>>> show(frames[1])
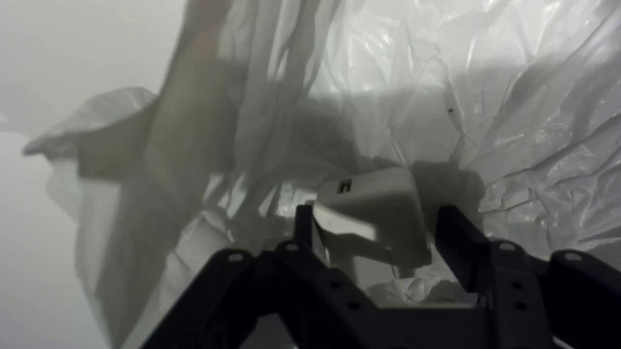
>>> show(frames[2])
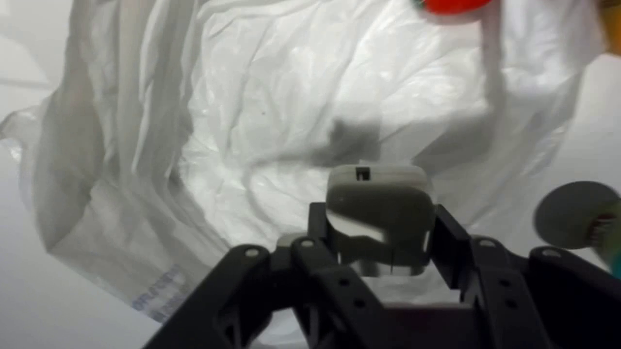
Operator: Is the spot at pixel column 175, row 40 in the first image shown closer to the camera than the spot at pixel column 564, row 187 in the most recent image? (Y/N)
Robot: Y
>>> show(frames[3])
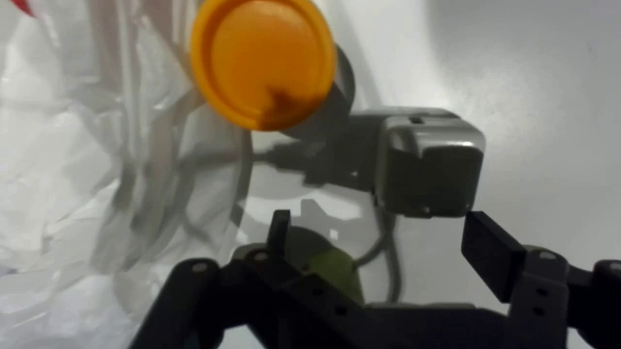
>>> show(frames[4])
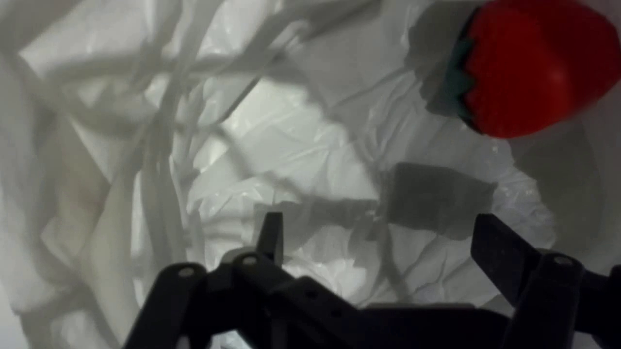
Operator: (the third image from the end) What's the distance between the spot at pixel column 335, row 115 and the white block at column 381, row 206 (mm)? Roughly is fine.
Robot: 119
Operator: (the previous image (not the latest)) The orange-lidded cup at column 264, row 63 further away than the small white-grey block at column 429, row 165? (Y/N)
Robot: N
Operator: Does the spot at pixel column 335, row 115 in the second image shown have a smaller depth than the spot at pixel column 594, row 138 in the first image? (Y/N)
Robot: N
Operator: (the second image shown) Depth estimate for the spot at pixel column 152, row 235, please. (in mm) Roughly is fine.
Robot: 210
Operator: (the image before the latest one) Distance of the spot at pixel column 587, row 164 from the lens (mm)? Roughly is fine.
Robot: 189
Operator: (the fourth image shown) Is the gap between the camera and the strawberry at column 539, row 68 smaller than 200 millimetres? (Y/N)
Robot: Y
